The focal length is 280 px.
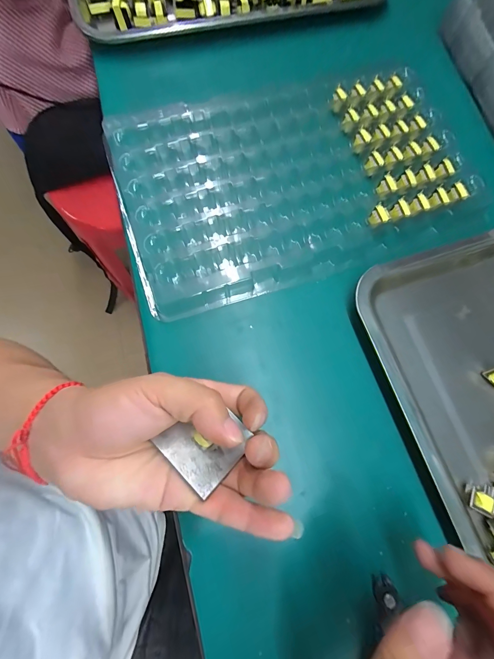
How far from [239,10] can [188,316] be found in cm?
37.1

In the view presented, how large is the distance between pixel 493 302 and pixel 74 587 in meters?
0.50

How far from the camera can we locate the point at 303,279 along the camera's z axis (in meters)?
0.27

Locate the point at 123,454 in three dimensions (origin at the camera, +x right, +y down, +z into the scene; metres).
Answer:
(-0.072, 0.073, 0.165)

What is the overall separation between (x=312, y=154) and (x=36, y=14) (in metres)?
0.70

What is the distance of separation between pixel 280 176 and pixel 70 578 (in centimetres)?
44.9

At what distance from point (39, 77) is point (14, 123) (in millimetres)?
114

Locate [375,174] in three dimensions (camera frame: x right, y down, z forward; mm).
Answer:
(132, -158, 283)

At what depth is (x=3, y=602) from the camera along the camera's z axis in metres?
0.22

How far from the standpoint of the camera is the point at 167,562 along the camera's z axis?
1.201 ft

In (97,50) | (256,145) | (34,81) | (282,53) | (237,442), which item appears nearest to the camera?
(237,442)

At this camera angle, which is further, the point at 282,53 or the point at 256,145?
the point at 282,53

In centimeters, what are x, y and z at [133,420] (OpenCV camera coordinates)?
(-6.1, 4.9, 15.4)

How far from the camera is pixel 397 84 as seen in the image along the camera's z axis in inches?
12.04

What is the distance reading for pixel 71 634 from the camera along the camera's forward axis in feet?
0.87

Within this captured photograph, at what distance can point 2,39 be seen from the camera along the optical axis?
56.1cm

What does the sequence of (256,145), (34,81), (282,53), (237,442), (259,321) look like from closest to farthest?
(237,442) → (259,321) → (256,145) → (282,53) → (34,81)

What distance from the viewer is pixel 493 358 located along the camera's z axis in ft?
0.84

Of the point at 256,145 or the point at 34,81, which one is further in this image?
the point at 34,81

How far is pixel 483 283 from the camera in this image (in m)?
0.27

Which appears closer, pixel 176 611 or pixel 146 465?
pixel 146 465

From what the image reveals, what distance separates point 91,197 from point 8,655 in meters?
0.67

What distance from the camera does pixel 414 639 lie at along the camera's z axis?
12.8 cm
